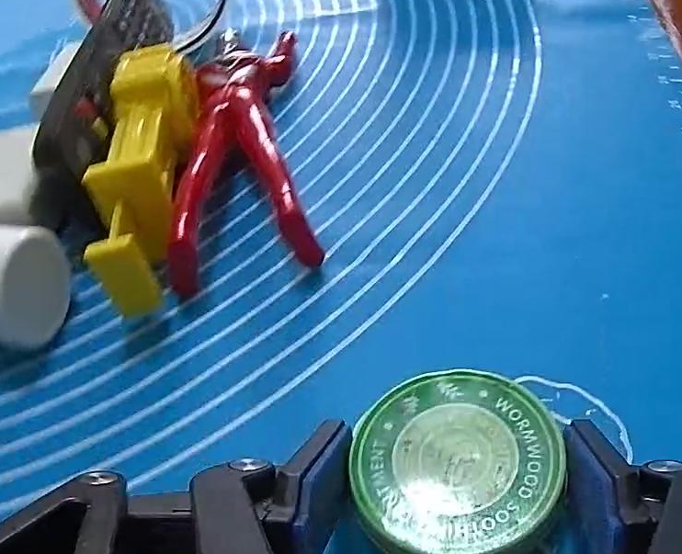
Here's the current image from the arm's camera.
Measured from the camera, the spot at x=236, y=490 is nine centimetres away.
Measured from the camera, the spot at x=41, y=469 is eighteen centimetres away.
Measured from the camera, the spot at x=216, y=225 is twenty-four centimetres away.
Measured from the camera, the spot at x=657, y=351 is seventeen centimetres away.
